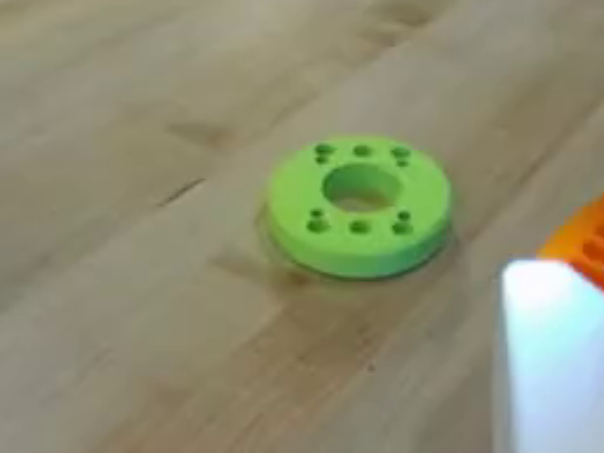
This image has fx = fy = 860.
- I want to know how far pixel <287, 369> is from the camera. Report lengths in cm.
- That's 36.1 centimeters.
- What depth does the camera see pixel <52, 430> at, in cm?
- Depth: 34.5 centimeters.
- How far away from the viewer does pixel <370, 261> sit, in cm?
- The depth is 38.6 centimeters.
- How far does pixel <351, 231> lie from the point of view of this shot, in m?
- Around 0.396 meters.
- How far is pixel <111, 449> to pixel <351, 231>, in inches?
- Somewhere around 5.2 inches.
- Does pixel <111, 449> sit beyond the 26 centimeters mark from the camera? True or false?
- true
